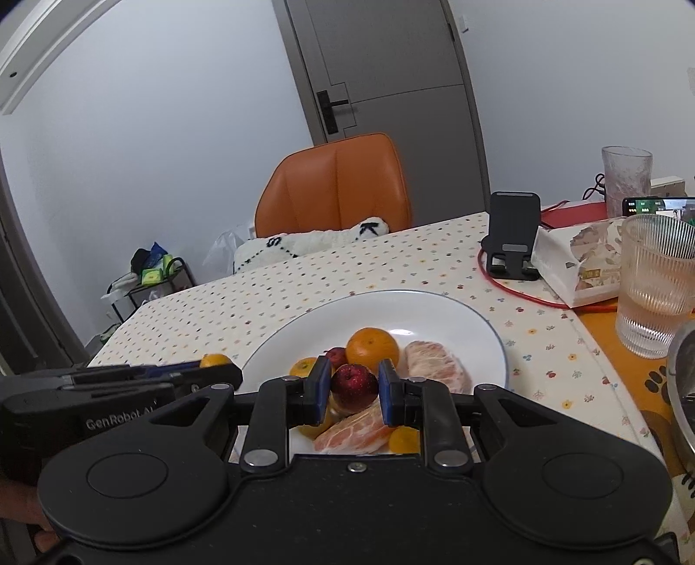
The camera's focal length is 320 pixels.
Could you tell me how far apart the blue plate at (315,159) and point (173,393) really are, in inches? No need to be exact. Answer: not in view
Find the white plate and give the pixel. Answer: (435,302)
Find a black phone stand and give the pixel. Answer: (515,235)
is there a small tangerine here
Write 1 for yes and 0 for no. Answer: 1
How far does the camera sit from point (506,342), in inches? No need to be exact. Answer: 10
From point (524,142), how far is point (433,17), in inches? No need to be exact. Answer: 34
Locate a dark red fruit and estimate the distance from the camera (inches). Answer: (354,385), 5in
